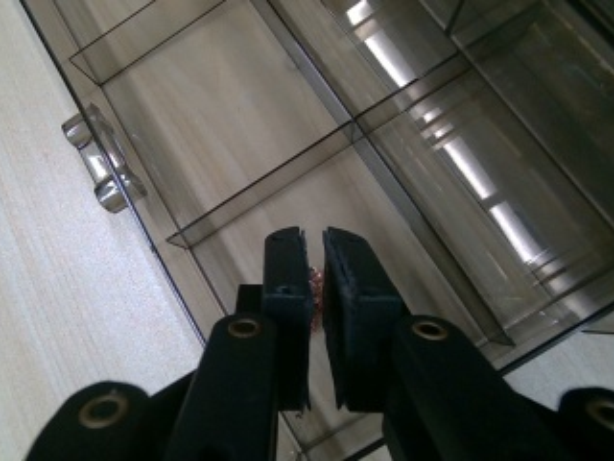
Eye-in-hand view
- camera range to pixel 559,106: 13.8 cm
- pixel 549,75 camera distance: 13.9 cm
- est. distance pixel 332,191 to pixel 549,75: 7.8 cm
- pixel 60,231 camera depth: 14.0 cm
- pixel 332,191 observed depth: 13.7 cm
- distance from pixel 609,110 to pixel 361,135: 7.5 cm
